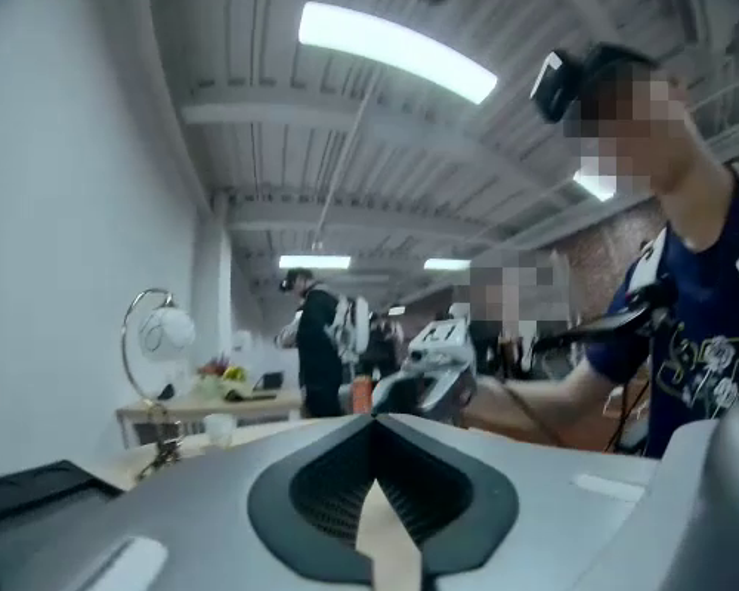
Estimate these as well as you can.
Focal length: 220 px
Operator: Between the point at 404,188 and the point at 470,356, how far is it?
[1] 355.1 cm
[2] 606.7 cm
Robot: [1] 355.1 cm
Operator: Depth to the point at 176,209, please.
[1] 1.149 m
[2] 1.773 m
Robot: [2] 1.773 m
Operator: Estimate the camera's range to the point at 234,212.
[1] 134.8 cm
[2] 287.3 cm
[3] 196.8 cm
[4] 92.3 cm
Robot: [2] 287.3 cm
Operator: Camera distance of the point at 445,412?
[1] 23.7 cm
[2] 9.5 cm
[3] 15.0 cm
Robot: [1] 23.7 cm
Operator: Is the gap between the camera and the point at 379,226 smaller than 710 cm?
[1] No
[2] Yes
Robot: [2] Yes
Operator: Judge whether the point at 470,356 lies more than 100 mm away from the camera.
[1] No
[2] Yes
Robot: [2] Yes
